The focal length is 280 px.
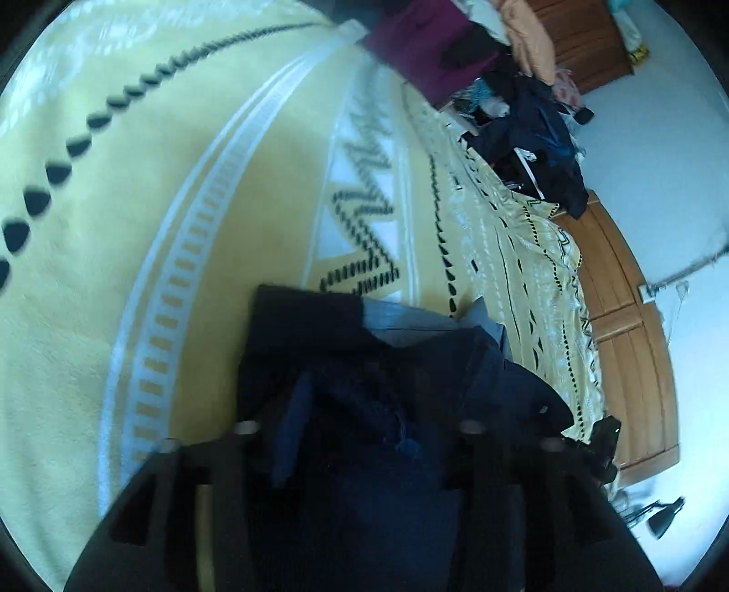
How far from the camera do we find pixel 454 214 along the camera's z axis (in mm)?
410

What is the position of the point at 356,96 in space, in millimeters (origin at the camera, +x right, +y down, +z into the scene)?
(-10, -305, 330)

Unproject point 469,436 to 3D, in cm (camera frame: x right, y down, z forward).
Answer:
(3.1, 3.8, 7.1)

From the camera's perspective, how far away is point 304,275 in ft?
0.519

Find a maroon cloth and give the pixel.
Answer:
(423, 41)

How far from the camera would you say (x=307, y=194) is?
0.183 metres

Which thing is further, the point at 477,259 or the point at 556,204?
the point at 556,204

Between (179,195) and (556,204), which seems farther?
(556,204)

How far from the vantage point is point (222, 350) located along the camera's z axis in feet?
0.362

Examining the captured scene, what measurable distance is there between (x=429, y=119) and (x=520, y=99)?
0.756 meters

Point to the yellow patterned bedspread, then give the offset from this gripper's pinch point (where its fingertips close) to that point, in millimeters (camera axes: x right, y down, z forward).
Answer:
(182, 181), offset (-95, -99, -16)

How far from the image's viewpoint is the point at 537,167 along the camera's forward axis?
1062 millimetres

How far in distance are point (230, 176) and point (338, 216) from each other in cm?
8.5

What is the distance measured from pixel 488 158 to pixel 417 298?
3.920 ft

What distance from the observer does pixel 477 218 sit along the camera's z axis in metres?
0.505

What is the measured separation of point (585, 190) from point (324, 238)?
1.639 m

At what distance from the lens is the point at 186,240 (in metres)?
0.110

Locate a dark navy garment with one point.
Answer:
(410, 364)

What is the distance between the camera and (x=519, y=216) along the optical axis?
3.126ft

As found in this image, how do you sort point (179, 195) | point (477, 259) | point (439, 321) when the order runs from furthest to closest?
point (477, 259) → point (439, 321) → point (179, 195)
